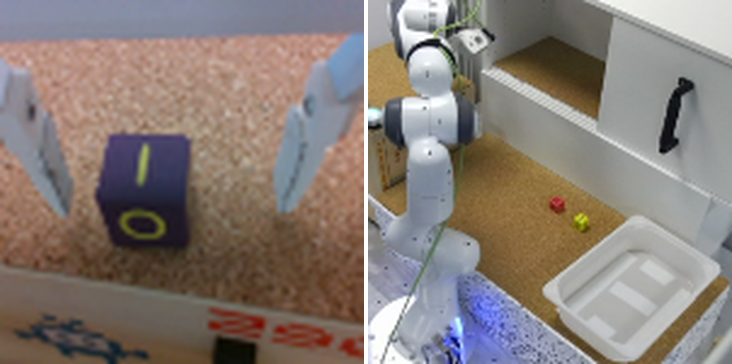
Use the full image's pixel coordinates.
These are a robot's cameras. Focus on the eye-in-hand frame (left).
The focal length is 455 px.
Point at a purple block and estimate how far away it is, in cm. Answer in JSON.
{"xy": [145, 188], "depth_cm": 17.6}
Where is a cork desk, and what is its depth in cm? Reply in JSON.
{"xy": [227, 88], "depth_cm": 26.1}
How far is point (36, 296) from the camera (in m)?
0.234
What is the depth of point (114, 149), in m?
0.187
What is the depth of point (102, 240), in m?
0.207
